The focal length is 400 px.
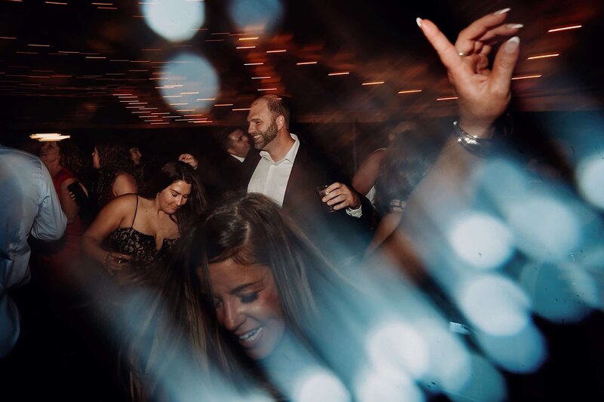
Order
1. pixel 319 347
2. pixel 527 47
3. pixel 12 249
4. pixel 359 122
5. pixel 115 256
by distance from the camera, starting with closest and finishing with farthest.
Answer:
pixel 319 347, pixel 12 249, pixel 115 256, pixel 527 47, pixel 359 122

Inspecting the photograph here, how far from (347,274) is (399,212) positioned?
1.15 meters

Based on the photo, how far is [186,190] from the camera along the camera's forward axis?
3.14 meters

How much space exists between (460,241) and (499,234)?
269mm

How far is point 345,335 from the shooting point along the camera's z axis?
1.27 metres

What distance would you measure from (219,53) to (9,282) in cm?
566

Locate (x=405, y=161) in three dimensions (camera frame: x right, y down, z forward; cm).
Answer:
(64, -25, 244)

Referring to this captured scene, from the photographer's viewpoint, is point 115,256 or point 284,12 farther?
point 284,12

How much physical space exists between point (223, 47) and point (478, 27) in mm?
6237

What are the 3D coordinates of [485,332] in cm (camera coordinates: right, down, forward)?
(55, 40, 119)

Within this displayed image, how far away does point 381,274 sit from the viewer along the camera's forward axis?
4.48ft

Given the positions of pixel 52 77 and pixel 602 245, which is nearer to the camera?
pixel 602 245

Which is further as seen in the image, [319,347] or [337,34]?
[337,34]

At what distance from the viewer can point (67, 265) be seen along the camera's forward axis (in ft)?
11.3

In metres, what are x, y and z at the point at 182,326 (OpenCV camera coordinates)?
(-0.41, 0.43, 1.37)

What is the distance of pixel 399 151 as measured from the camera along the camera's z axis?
8.30ft

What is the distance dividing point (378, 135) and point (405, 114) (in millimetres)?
631

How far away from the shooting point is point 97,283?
3.13 m

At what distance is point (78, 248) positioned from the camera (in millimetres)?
3512

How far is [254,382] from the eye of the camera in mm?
1351

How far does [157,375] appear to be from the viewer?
1329 millimetres

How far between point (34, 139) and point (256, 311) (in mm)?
8238

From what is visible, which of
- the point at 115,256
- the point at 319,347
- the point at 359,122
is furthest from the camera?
the point at 359,122
